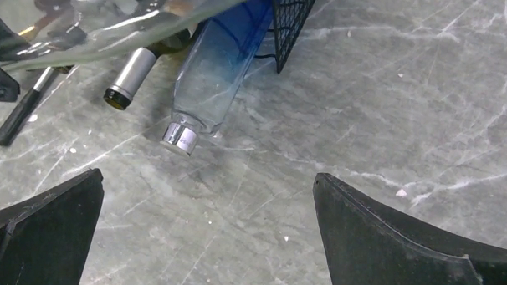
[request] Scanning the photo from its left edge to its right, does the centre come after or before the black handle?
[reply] after
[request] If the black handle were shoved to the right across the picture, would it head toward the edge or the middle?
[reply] the middle
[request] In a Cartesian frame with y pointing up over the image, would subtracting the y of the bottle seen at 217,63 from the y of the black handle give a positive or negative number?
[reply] negative
